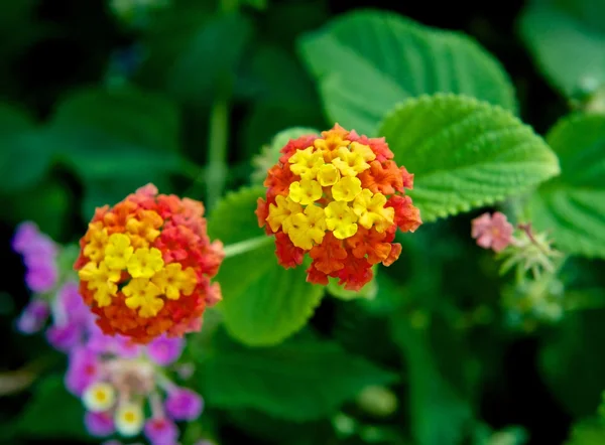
Teleop here, how wide is the green leaf at (x=396, y=66) so I can set the jaws, in mm? -> About 29 mm
Can the hand, opened 13 mm, get around the lantana flower cluster at (x=337, y=206)? Write 1 for yes and 0 for no. -> 0
Would you say the green leaf at (x=396, y=66) or the pink lantana flower at (x=492, y=232) is farther from the camera? -> The green leaf
If I'm looking through this camera, how far away is the lantana flower cluster at (x=337, y=206), in mm? -> About 189 mm
